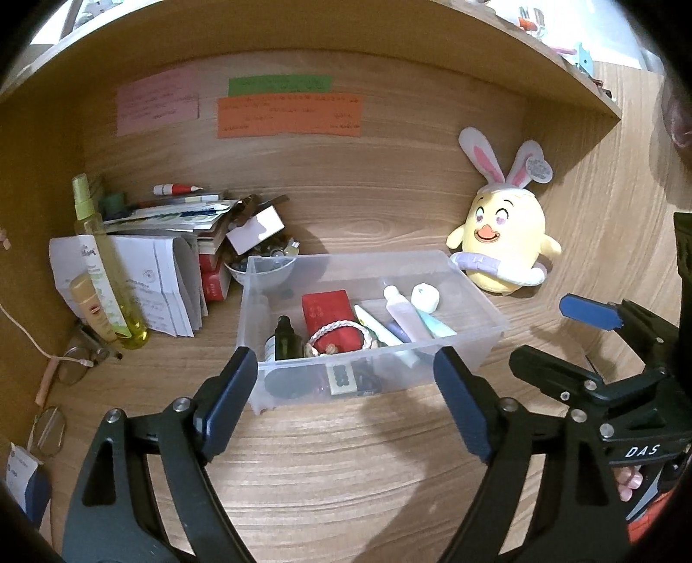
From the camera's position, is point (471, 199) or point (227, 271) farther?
point (471, 199)

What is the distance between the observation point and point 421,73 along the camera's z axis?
11.73 inches

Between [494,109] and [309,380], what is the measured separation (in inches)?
19.44

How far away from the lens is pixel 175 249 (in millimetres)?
228

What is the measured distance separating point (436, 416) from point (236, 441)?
187mm

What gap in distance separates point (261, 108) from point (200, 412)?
1.191 feet

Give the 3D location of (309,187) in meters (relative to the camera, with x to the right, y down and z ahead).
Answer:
(-0.053, -0.137, 0.373)

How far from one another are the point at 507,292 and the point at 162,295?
1.594 feet

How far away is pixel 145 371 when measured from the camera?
0.225 m

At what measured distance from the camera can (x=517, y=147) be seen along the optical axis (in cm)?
38.3

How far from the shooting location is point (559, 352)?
0.935 feet

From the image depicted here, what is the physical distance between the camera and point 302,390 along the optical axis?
0.207 meters

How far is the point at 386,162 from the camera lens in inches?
14.72

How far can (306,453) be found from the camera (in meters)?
0.187

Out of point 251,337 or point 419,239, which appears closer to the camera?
point 251,337

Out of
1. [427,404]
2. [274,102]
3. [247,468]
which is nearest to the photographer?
[247,468]

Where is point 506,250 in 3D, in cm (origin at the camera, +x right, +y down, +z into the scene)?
(23.2, -4.2, 33.2)

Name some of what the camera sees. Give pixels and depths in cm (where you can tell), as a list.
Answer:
- plush chick [504,242]: 33.4 cm
- wall notes [287,115]: 30.7 cm
- clear bin [484,298]
- wooden desk [346,467]: 17.9 cm
